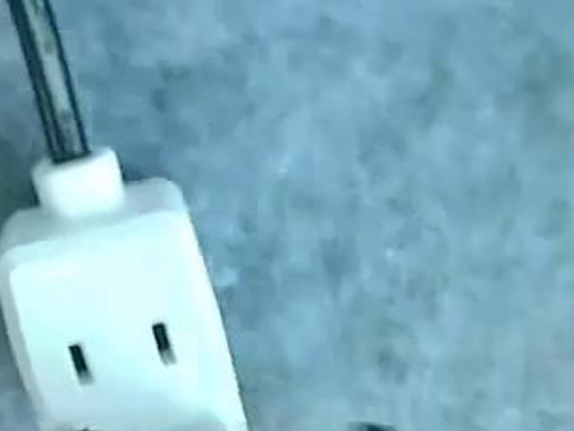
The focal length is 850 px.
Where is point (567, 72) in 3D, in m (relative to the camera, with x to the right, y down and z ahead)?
(0.038, -0.019, 0.126)

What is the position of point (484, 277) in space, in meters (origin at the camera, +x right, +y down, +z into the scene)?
(0.030, 0.010, 0.135)

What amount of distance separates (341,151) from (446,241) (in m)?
0.022

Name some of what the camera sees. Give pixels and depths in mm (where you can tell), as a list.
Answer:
- grey tabletop [544, 76]: 126 mm
- white outlet socket [111, 320]: 120 mm
- black cord [17, 2]

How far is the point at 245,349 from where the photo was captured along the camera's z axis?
0.135 m

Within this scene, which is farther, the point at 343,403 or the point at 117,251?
the point at 343,403

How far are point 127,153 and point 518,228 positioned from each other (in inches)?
2.34

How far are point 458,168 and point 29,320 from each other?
6.6cm

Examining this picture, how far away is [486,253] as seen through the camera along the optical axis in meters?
0.134

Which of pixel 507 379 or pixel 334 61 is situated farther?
pixel 507 379

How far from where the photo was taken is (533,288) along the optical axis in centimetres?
13.7

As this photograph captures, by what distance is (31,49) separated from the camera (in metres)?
0.109

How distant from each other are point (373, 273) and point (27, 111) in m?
0.057

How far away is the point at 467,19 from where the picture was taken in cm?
12.2

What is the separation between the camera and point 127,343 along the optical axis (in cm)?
12.2

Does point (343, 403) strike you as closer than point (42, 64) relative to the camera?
No

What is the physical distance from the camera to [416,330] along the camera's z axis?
0.137m

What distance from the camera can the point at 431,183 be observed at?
5.08 inches
